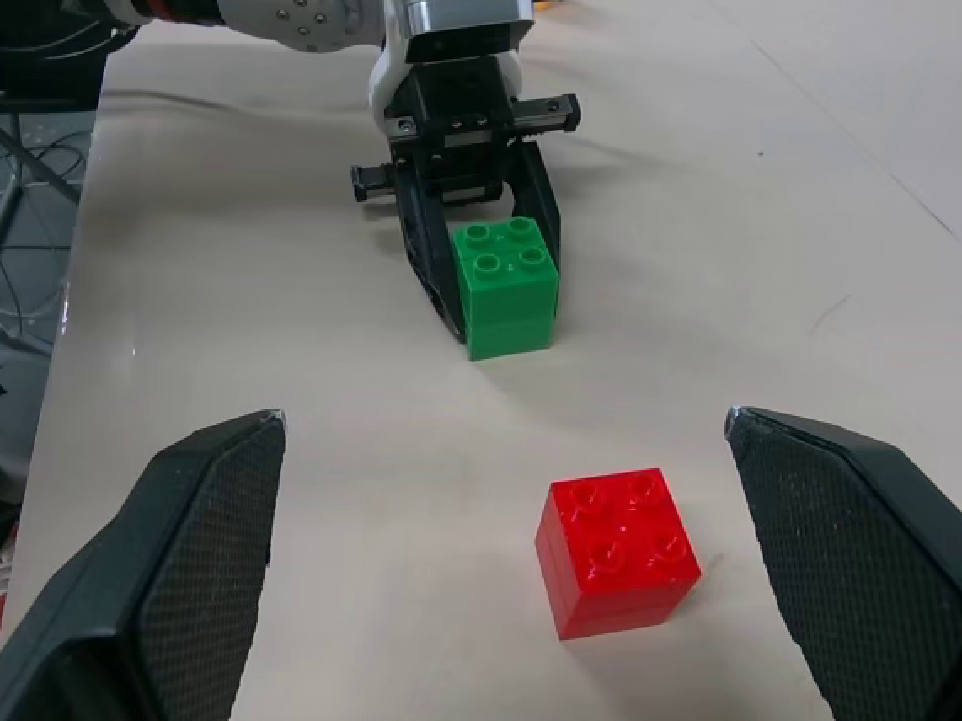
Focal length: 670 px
A scanner reads this picture one horizontal line at a time, beginning with the top line. Which of the studded green cube located at [507, 273] or the red cube located at [619, 565] does it reach first?
Answer: the studded green cube
If a waterline drawn on the image rose steadily from its bottom edge, which of the red cube located at [619, 565] or the studded green cube located at [507, 273] would it reach last?
Answer: the studded green cube
